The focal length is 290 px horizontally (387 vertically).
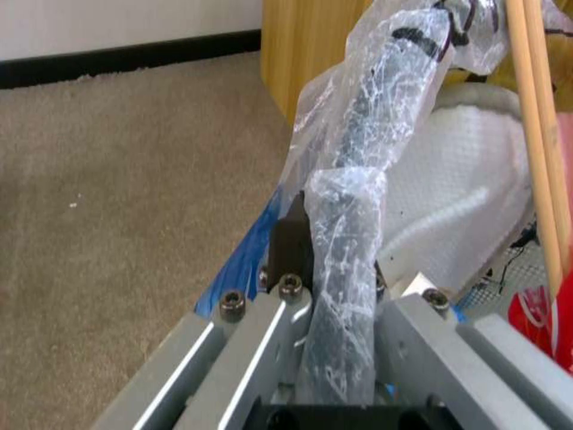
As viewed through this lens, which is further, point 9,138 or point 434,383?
point 9,138

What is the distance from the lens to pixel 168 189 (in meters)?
0.59

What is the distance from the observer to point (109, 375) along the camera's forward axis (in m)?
0.40

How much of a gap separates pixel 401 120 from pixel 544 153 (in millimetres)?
78

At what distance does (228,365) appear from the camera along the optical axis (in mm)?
70

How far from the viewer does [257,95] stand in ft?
2.64

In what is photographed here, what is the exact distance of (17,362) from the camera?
40.0cm

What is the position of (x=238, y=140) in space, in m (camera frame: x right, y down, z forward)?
(-0.112, -0.141, 0.695)

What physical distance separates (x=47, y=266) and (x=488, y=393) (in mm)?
607

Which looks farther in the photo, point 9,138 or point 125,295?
point 9,138

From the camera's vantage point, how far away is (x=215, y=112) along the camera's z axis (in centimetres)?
74.4

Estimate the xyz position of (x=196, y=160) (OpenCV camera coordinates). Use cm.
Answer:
(-19.6, -9.6, 64.0)

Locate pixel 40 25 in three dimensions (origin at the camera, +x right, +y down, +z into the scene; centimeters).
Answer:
(-58.1, -34.4, 67.7)

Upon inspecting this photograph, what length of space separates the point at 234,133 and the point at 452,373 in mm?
683

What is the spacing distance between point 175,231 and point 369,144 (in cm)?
48.8

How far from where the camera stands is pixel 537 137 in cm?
12.8

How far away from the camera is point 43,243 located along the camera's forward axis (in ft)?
1.64

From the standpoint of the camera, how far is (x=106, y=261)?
49.0 centimetres

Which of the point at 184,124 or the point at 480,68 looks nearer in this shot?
the point at 480,68

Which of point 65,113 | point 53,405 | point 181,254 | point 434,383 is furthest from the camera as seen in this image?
point 65,113

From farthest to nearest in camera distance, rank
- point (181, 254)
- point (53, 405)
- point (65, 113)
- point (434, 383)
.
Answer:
1. point (65, 113)
2. point (181, 254)
3. point (53, 405)
4. point (434, 383)

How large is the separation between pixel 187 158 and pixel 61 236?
0.26 metres

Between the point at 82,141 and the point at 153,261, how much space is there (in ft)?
1.06
